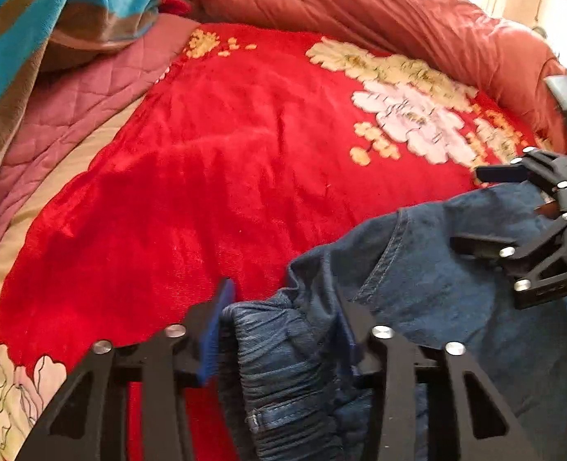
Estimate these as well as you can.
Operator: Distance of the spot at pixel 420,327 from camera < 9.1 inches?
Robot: yep
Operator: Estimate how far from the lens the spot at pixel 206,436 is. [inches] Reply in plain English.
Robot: Roughly 3.1 inches.
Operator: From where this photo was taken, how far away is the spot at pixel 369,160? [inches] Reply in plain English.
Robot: Its depth is about 7.3 inches.
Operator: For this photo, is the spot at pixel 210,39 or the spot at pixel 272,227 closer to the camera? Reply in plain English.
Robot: The spot at pixel 272,227, I think.
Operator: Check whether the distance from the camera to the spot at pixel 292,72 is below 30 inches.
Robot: yep
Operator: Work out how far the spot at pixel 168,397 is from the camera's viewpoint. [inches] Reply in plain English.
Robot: Somewhere near 1.9 inches.
